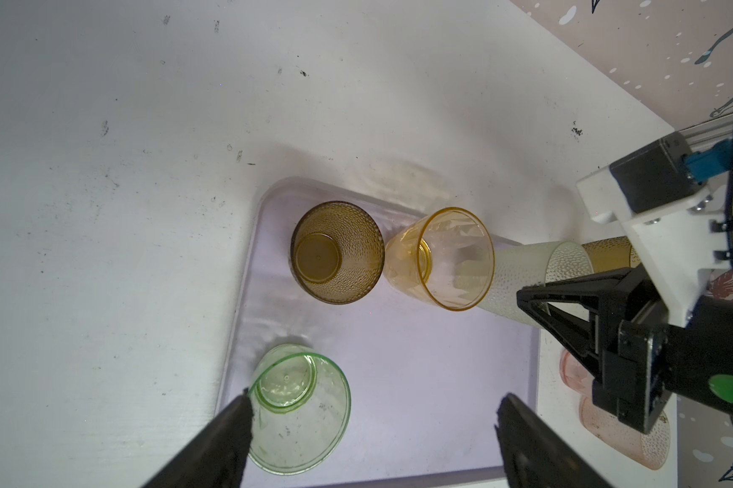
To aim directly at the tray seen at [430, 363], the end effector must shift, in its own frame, down.
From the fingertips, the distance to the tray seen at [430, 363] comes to 0.254 metres.
